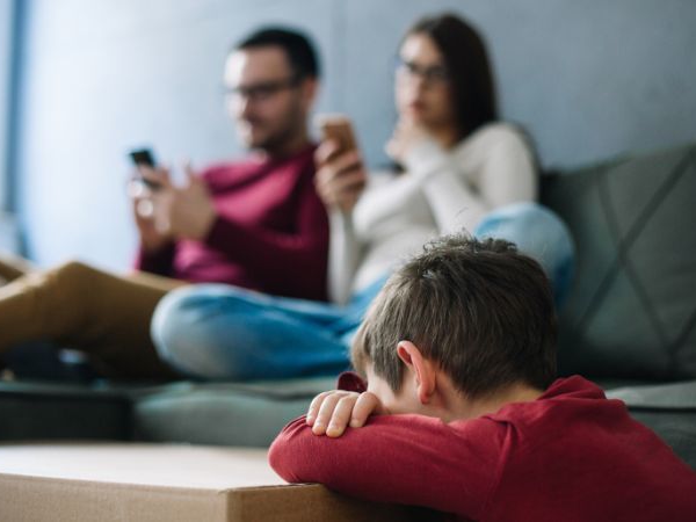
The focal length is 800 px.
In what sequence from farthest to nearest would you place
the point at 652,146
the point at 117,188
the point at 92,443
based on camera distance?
the point at 117,188 → the point at 652,146 → the point at 92,443

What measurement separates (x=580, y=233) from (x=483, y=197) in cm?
23

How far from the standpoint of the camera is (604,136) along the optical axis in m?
1.70

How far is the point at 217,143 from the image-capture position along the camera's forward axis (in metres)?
2.44

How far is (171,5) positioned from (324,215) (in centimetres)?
119

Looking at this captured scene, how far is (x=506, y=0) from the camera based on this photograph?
1882 millimetres

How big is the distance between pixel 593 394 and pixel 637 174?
887mm

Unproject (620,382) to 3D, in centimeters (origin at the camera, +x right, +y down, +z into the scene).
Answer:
(43, 19, 124)

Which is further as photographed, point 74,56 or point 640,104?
point 74,56

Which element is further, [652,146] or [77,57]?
[77,57]

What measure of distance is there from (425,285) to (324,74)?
5.35 ft

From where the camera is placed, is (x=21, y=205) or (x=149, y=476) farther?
(x=21, y=205)

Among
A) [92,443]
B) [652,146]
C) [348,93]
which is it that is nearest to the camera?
[92,443]

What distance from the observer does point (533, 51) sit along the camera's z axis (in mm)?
1827

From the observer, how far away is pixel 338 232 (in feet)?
5.61

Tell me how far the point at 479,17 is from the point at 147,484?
1.57m

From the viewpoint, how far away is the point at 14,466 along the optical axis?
31.2 inches

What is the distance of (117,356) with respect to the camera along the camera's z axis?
153 cm

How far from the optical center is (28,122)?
2.92 metres

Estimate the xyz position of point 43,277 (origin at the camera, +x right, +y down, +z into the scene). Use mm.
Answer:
(-531, 29, 1394)

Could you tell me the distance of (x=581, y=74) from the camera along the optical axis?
5.73ft

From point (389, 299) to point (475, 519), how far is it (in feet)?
0.66

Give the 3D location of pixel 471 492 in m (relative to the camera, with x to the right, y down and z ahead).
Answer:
(0.09, 0.17, 0.57)
